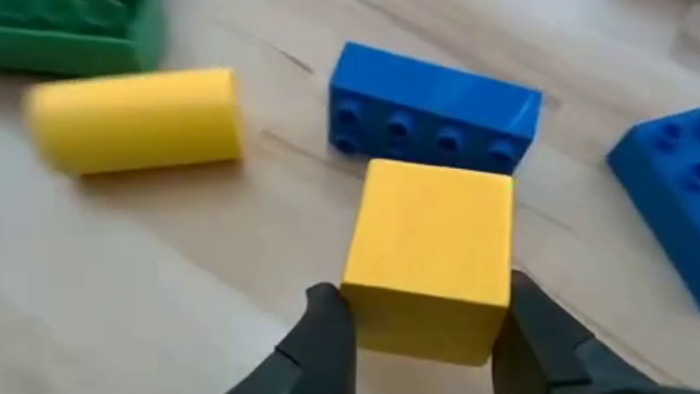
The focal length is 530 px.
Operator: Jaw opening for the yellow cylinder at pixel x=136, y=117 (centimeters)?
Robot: 3.0 cm
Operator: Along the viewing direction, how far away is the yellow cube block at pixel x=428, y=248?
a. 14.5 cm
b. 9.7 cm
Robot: b
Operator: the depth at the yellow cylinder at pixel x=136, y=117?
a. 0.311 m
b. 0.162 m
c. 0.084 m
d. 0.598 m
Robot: b
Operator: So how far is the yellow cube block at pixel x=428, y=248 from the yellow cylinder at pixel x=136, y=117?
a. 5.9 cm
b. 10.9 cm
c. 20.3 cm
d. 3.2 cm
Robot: b
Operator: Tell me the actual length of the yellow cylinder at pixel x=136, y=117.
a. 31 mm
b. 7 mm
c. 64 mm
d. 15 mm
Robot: c
